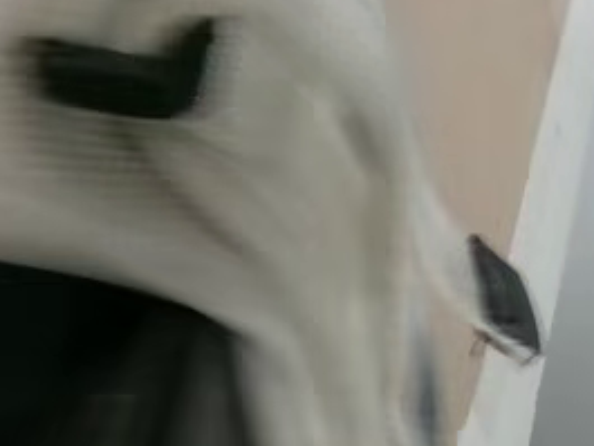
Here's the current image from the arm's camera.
camera to pixel (169, 77) distance pls
Answer in millimeters. A rough figure will do. Just the number.

86

What distance separates pixel (563, 32) from the camera, in millimeters? A rough figure will do. Just the number.

492

depth of pixel (234, 400)
Answer in millimeters. A rough figure will do. Just the number.

85

